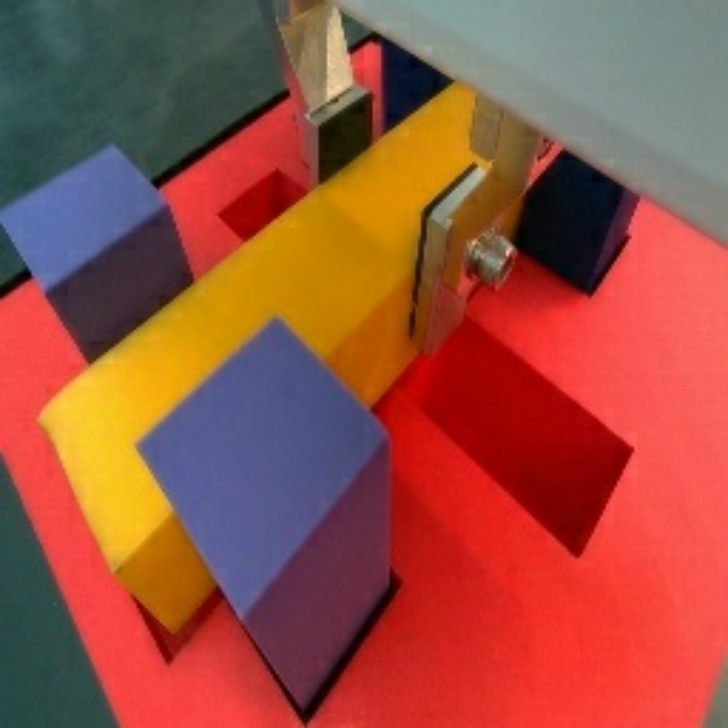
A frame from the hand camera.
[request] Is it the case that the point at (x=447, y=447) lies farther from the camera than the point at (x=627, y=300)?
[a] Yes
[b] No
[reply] b
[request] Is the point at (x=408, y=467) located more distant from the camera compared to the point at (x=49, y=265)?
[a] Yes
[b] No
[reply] a
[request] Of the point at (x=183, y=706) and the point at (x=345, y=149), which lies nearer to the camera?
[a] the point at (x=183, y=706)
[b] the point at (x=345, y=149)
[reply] a
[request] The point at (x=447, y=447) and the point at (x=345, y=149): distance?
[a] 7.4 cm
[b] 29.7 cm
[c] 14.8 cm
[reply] a
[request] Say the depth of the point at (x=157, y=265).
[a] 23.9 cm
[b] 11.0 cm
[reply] b
